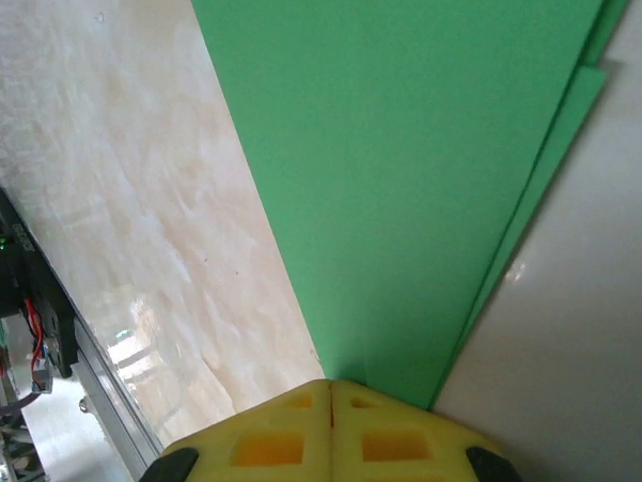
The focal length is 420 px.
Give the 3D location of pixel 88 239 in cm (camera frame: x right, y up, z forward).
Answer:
(-11.8, 0.1, 21.3)

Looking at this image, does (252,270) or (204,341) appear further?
(204,341)

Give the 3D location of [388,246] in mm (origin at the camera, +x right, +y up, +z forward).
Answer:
(13, -1, 78)

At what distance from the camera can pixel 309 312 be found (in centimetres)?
9.6

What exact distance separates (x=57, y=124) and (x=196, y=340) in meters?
0.145

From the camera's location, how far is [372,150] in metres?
0.076

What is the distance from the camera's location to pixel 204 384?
14.7 cm

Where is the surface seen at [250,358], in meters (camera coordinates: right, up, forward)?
(-0.020, -0.033, 0.120)

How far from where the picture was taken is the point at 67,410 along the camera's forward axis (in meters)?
0.374

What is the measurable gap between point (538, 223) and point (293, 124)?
0.175 feet

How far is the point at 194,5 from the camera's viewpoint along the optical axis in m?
0.102

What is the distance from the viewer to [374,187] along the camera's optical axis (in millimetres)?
77

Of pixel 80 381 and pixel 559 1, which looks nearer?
pixel 559 1

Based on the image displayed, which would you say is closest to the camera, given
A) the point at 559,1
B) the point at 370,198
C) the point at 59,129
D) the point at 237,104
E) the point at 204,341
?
the point at 559,1

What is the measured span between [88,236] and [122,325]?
4.9cm

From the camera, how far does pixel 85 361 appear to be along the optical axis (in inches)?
11.45

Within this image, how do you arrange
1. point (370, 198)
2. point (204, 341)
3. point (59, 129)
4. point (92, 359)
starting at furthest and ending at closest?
point (92, 359)
point (59, 129)
point (204, 341)
point (370, 198)

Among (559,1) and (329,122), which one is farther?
(329,122)

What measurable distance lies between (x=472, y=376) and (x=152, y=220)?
122 millimetres

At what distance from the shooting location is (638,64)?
4.5 centimetres

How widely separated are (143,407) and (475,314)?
193 millimetres

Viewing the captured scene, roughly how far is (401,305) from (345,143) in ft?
0.106

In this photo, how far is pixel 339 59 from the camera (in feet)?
0.253
